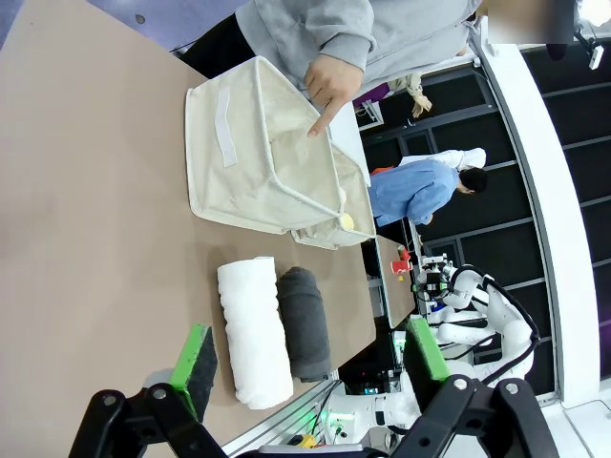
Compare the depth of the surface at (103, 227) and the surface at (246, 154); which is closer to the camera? The surface at (103, 227) is nearer the lens.
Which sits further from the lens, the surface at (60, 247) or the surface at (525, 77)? The surface at (525, 77) is more distant.
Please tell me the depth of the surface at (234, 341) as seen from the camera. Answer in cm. Depth: 44.5 centimetres.
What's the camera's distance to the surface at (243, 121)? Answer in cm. It's roughly 44.4 centimetres from the lens.
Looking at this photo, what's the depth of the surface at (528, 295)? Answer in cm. Around 382.0 centimetres.
